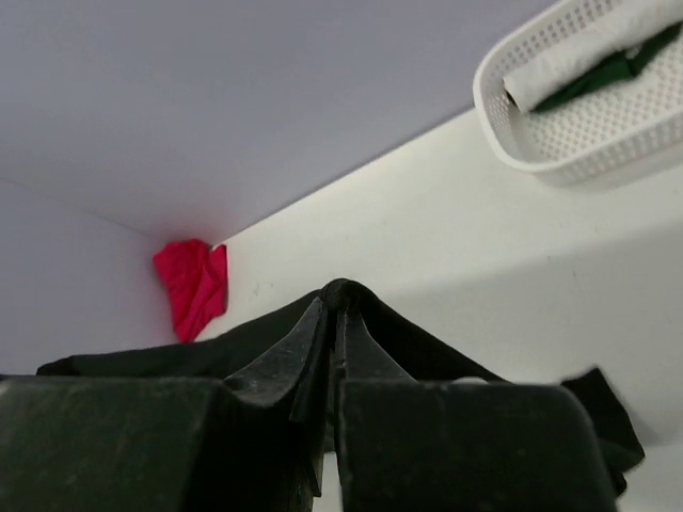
> Camera distance of the spot at pixel (116, 219)? No need to be exact.
95cm
> Work out how far the spot at pixel (161, 188) is from the spot at pixel (464, 292). No need to be exact.
64cm
> What's the depth to the spot at pixel (179, 232)? No need to be exact.
102cm
> Find the depth of the spot at pixel (464, 292). No need to be exact.
56cm
> Where along the depth axis is the spot at pixel (161, 188), counting from the camera? No need to be exact.
85cm
